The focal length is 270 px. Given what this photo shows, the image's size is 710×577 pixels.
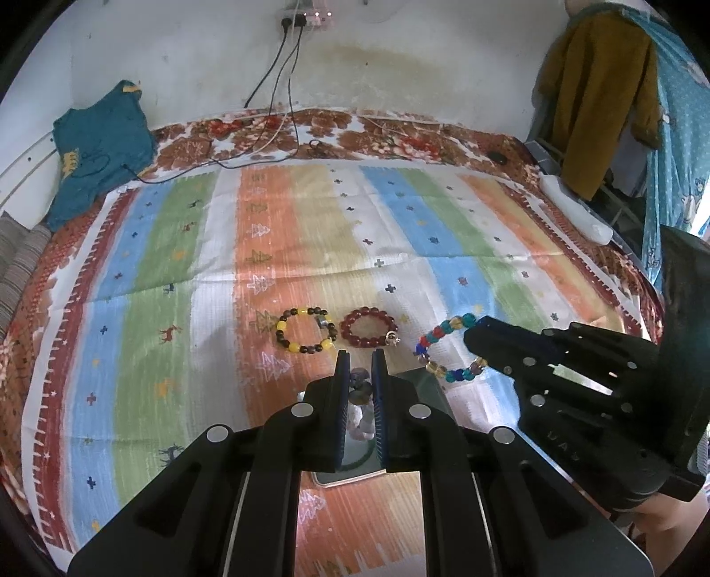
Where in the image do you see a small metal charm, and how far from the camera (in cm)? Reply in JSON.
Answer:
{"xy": [392, 338], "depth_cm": 35.6}

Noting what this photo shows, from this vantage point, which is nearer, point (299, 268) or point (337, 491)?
point (337, 491)

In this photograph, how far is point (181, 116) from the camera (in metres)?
0.69

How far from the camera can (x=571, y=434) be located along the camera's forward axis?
0.07 m

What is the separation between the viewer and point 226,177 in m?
0.56

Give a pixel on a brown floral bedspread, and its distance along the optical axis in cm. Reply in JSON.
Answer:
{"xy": [399, 138], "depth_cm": 84.4}

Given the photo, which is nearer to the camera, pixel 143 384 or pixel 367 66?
pixel 143 384

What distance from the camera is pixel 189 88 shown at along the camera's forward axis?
61.7 cm

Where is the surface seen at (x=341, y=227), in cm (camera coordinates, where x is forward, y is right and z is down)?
(49.5, -3.3, -12.1)

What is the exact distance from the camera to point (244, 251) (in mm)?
416

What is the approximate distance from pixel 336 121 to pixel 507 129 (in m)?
0.87

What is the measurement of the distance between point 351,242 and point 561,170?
113.4 centimetres

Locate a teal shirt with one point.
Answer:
[100, 142]

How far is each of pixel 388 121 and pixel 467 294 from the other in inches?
30.77

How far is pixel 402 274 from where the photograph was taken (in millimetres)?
434

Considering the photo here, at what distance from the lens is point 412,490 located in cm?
22.4

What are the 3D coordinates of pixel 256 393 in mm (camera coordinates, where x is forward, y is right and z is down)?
(271, -114, 111)

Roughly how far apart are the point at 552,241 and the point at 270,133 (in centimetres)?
93.2

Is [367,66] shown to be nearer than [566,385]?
No

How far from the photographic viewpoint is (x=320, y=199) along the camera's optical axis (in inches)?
21.57
